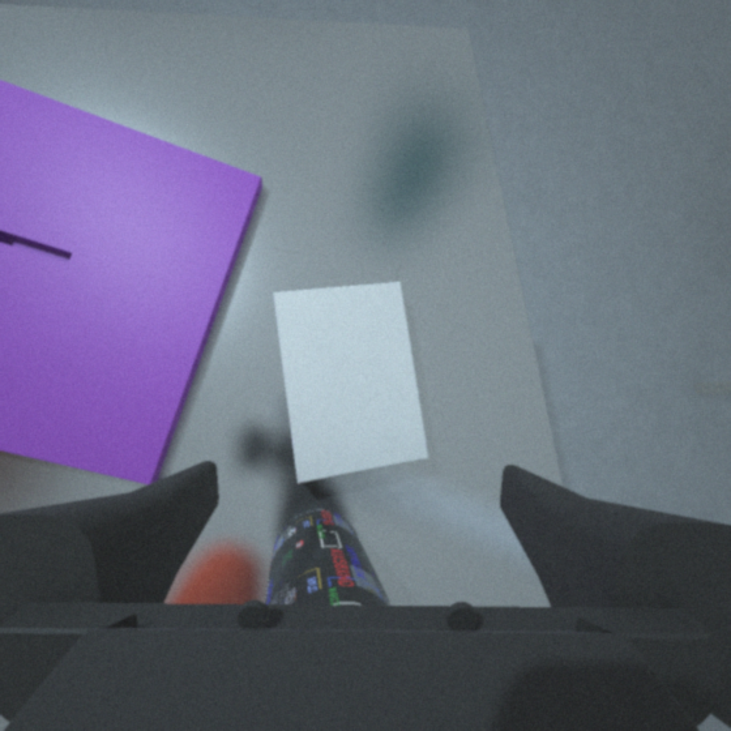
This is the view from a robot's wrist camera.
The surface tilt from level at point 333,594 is 90°.
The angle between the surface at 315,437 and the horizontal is 0°.
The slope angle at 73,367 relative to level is 0°.
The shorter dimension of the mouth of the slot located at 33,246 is 0.7 centimeters.
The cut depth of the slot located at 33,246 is 0.8 centimeters.
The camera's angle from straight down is 13°.
